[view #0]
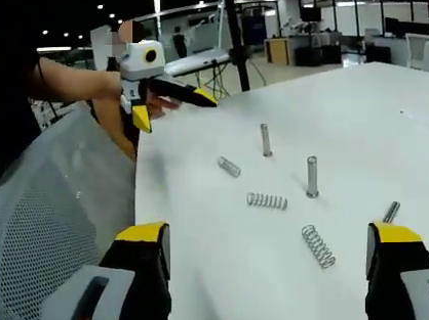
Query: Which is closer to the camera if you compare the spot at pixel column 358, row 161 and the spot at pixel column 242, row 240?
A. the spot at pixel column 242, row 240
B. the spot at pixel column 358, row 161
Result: A
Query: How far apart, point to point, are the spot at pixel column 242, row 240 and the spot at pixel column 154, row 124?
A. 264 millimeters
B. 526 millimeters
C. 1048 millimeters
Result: B
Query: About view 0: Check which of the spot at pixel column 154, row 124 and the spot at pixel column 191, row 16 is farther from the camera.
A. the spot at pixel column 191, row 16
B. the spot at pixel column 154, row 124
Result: A
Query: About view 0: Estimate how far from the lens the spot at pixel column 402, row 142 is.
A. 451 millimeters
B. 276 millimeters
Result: B
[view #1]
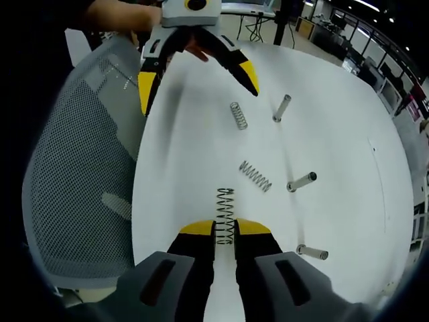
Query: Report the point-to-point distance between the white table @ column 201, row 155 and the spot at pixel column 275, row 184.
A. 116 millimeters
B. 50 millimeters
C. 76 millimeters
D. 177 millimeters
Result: A
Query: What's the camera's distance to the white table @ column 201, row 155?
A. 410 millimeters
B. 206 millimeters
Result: B
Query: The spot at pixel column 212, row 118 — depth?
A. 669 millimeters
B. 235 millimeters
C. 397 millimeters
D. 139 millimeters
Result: B
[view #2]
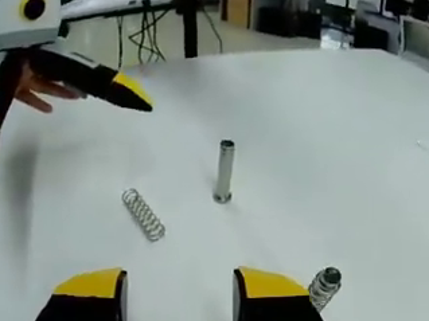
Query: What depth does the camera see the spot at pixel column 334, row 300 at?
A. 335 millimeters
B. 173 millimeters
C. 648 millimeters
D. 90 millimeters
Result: B
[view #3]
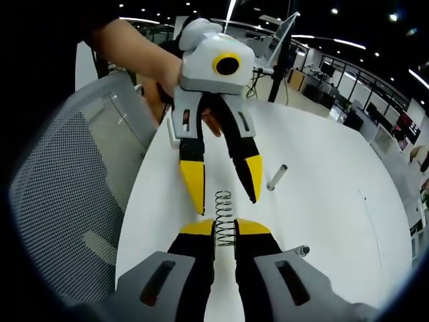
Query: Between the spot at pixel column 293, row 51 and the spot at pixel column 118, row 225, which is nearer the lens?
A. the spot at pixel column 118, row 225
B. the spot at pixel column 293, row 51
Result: A
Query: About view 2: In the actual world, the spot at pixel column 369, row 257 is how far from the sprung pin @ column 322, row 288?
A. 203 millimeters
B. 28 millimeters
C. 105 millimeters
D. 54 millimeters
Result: C
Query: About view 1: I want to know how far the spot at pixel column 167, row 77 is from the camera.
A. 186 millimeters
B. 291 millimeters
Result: B
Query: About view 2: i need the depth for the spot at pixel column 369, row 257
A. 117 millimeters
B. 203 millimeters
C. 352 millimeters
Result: B
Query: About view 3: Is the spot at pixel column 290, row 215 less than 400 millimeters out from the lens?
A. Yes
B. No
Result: A
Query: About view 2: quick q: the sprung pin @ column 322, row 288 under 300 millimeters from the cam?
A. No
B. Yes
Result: B
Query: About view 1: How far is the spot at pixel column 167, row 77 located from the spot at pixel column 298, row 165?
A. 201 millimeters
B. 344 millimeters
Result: B
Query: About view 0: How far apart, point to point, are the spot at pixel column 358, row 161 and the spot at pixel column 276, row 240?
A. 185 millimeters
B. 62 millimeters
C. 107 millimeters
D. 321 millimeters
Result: A
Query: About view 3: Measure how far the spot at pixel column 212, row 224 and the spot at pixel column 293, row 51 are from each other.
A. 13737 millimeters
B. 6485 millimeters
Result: B
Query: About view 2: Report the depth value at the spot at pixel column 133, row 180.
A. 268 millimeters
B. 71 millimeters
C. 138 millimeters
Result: A
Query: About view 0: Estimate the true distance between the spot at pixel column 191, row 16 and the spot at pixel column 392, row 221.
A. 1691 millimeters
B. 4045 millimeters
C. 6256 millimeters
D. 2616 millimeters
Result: C
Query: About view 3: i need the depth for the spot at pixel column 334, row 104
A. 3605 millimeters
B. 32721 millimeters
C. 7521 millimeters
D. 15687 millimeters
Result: A
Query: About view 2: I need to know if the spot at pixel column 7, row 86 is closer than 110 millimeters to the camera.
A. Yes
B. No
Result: B
